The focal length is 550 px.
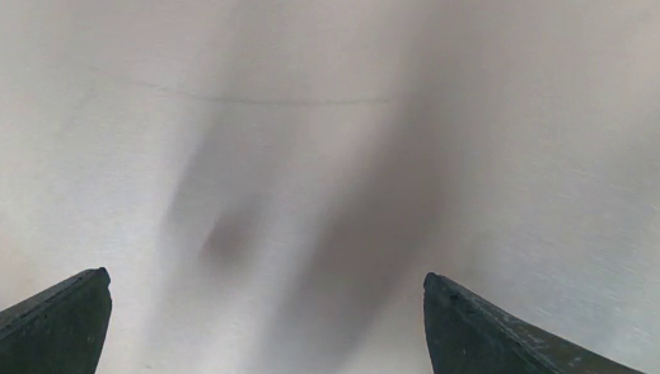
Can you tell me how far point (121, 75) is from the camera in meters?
0.172

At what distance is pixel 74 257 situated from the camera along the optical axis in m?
0.182

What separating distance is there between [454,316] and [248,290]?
3.09 inches

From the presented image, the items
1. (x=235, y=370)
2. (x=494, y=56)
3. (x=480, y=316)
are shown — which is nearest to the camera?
(x=480, y=316)

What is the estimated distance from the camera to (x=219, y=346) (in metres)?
0.183

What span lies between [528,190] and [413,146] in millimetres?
36

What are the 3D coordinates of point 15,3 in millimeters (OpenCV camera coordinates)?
(-104, -61, 176)

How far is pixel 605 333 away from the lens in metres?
0.165

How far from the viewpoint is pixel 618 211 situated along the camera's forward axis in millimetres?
162

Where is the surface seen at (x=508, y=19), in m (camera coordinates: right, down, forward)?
(0.049, -0.046, 0.160)

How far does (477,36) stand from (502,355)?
97 mm

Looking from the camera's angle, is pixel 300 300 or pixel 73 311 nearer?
pixel 73 311

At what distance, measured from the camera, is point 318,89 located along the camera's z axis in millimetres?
167

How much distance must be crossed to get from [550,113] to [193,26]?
10.8 cm

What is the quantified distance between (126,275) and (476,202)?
116mm

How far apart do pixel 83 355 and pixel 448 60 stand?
0.413ft

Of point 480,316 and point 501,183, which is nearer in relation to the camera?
point 480,316

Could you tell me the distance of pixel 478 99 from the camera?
0.164m

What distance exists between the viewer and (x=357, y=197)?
6.74 inches

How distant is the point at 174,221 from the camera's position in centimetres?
17.7

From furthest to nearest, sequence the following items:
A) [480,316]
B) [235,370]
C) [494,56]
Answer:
[235,370], [494,56], [480,316]

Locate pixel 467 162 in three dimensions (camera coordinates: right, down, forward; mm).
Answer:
(40, -7, 167)
